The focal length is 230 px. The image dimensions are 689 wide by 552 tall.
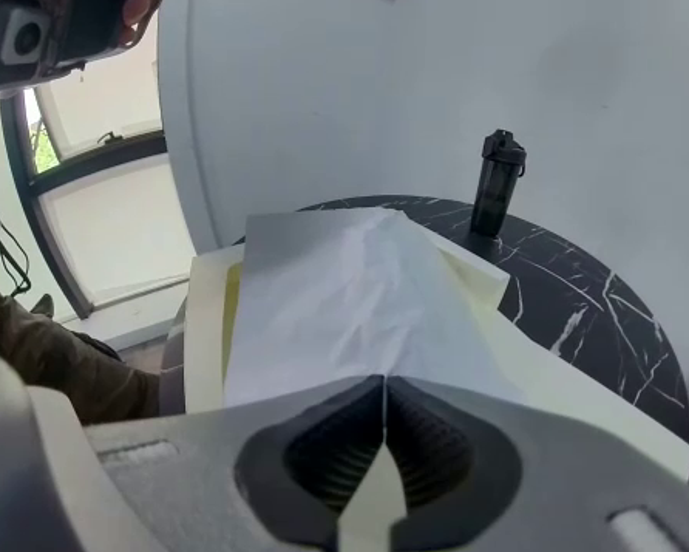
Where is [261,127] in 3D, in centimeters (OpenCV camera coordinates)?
(-39.0, -65.8, 93.2)

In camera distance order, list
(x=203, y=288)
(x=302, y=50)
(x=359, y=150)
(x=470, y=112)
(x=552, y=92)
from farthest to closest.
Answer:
(x=359, y=150) > (x=302, y=50) > (x=470, y=112) > (x=552, y=92) > (x=203, y=288)

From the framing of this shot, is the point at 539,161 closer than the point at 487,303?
No

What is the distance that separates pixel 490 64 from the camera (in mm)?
538

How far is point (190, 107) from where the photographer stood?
0.755m

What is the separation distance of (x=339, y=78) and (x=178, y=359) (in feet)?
4.124

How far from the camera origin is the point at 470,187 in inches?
31.81

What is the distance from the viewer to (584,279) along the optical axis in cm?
30.9

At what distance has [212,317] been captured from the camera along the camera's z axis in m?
0.208

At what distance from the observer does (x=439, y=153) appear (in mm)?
891

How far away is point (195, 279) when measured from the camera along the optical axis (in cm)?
25.3

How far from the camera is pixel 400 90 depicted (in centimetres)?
95.7

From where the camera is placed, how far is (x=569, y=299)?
0.897 ft

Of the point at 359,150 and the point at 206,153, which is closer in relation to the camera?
the point at 206,153

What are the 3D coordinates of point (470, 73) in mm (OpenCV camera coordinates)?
(449, -765, 620)

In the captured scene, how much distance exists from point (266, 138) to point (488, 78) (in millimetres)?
954

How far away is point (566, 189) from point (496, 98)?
0.402 meters

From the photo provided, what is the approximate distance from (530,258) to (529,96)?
1.932ft

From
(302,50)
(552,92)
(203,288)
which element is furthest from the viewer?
(302,50)

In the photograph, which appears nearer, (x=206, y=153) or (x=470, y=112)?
(x=470, y=112)

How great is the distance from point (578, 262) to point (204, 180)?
1337 millimetres

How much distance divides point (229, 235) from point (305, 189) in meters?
0.453

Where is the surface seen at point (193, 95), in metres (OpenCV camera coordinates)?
(-0.643, -0.718, 0.739)
